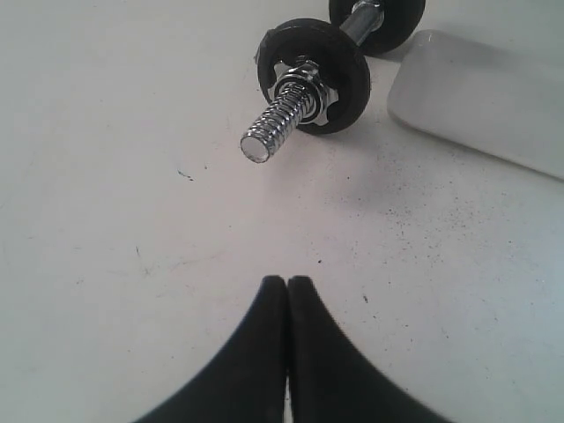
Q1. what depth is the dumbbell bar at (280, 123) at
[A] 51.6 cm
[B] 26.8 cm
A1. B

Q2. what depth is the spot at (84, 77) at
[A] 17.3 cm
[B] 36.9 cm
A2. B

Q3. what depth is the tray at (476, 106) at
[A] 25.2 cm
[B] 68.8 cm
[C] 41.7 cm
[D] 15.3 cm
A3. C

